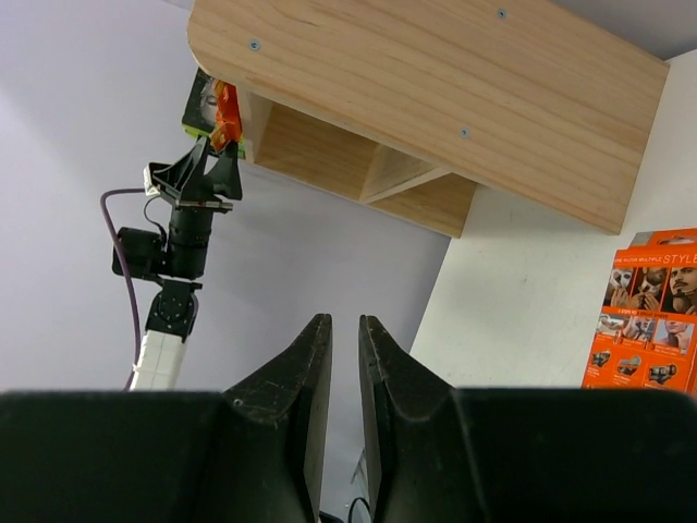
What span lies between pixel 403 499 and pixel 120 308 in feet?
2.897

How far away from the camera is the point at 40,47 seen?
73.7 centimetres

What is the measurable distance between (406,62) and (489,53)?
0.089 m

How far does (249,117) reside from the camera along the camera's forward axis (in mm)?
477

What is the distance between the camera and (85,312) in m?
0.810

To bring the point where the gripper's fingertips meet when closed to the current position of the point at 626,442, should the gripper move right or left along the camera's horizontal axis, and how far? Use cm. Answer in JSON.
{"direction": "right", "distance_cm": 2.3}

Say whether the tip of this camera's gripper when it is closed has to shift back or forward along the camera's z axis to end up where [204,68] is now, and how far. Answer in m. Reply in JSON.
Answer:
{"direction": "forward", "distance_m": 0.226}

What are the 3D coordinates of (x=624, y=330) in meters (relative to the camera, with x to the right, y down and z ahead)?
(0.253, 0.064, 0.387)

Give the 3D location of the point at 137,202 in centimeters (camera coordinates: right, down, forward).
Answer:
(-39.0, -10.8, 79.8)

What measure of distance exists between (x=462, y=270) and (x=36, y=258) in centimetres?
78.4

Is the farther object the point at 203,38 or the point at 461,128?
the point at 461,128

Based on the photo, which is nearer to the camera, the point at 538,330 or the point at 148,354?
the point at 538,330

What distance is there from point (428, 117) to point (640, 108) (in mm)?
247

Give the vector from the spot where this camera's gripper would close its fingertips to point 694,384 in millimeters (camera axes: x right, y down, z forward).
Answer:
(267, 75, 173)

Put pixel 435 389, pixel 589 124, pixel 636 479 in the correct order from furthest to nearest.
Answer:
pixel 589 124 → pixel 435 389 → pixel 636 479

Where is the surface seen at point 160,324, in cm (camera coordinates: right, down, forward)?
(-25.3, 8.7, 58.2)

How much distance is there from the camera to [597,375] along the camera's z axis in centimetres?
40.0

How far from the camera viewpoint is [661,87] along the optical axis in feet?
1.529

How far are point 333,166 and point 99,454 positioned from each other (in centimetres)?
76.8

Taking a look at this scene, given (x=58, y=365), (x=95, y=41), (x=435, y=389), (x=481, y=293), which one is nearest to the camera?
(x=435, y=389)

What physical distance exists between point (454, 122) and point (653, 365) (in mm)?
275

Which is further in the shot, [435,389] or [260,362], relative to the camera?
[260,362]

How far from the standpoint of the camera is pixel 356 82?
1.304ft

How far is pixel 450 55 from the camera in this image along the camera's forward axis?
0.416m

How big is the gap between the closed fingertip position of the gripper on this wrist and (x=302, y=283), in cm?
73.0

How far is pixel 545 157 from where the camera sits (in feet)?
1.437

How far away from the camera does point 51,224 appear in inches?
30.66
